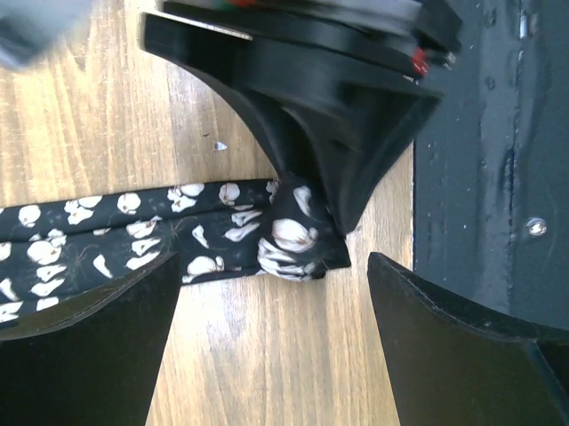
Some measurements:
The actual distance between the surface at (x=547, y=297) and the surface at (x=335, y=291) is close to 14 cm.
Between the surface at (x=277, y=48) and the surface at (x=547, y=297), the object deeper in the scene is the surface at (x=547, y=297).
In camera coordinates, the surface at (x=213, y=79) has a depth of 11 cm.
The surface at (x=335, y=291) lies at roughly 21 cm from the camera.
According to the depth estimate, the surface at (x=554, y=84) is 20 cm from the camera.
